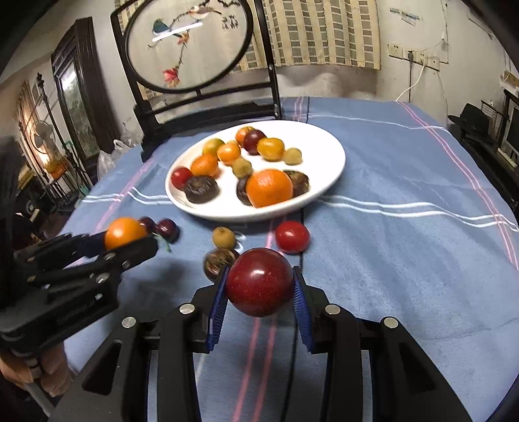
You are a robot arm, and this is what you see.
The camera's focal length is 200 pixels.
**quick one: x, y, z of the dark red plum from the camera in millimeters? axes x right, y down, z forward.**
(0, 29, 93)

